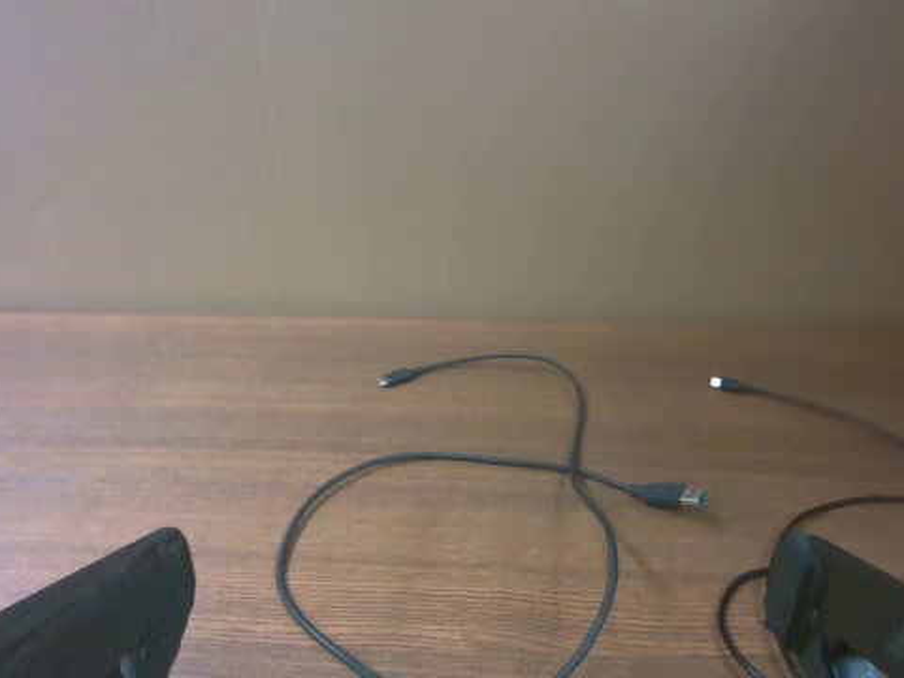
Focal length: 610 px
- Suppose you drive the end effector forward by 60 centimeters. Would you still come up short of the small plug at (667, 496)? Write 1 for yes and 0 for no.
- 0
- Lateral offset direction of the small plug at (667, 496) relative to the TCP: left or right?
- Right!
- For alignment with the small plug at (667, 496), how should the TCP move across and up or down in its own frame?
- 10.7 centimeters right / 17.4 centimeters down
